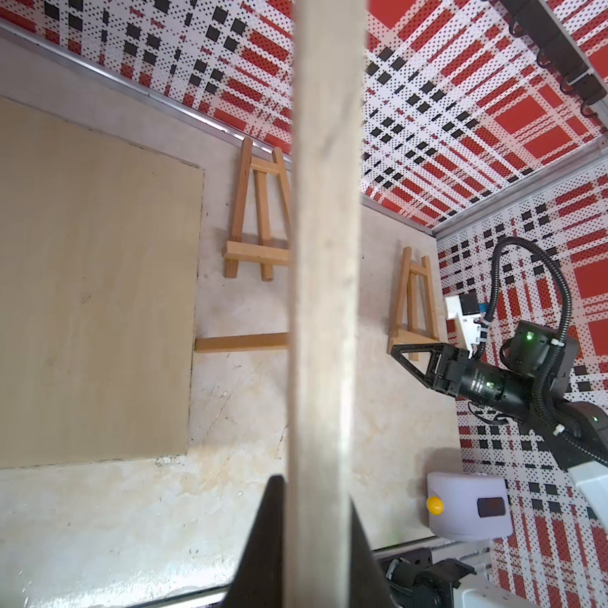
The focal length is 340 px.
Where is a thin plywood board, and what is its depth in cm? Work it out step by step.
Location: (50, 366)
Edges: (29, 465), (125, 141)
Apparent span = sqrt((125 - 29)^2 + (465 - 141)^2) = 338 px
True span ≈ 45.5 cm
Distance from the camera = focal length * true span / apparent span = 340 * 45.5 / 338 = 45.8 cm
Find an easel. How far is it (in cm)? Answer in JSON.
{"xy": [415, 273], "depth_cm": 88.0}
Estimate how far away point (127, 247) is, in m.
0.508
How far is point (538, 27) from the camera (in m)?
0.501
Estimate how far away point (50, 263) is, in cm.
45.5
